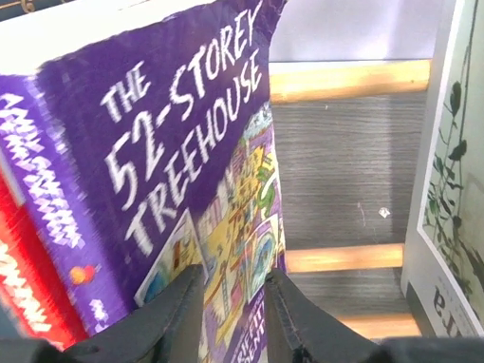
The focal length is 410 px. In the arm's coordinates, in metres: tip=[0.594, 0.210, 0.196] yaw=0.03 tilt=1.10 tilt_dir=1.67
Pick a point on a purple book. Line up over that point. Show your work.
Purple book: at (131, 127)
Spot straight below the gripper: (243, 284)
Gap right in the picture ≈ -0.019 m
Gap up in the picture ≈ 0.033 m
Picture right, in the arm's axes = (cos(yaw), sin(yaw)) = (cos(0.03), sin(0.03)) = (1.000, 0.030)
Picture up, in the arm's axes = (-sin(yaw), cos(yaw)) = (-0.030, 1.000)
Move = gap right × picture right + gap up × picture up = -0.019 × (1.000, 0.030) + 0.033 × (-0.030, 1.000) = (-0.020, 0.032) m
Target = tip + move = (0.594, 0.210) + (-0.020, 0.032) = (0.574, 0.242) m
Distance to move = √((-0.020)² + 0.032²) = 0.038 m
Lined up before moving (within 0.02 m)? 0.038 ≥ 0.02, so no
